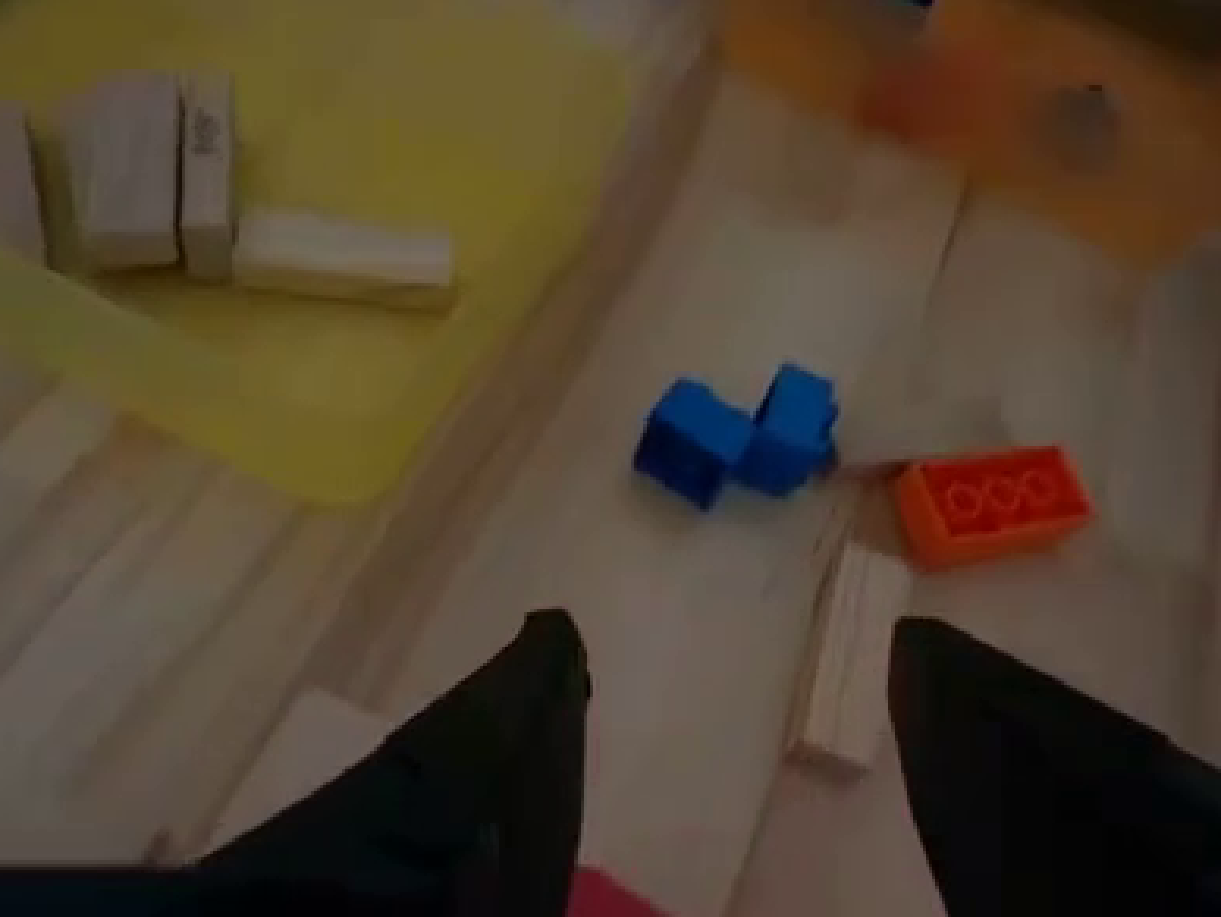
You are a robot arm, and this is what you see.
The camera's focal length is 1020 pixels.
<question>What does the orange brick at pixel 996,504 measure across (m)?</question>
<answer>0.036</answer>
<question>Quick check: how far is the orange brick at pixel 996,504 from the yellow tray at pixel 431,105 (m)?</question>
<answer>0.266</answer>
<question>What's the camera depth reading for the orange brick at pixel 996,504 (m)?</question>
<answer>0.351</answer>
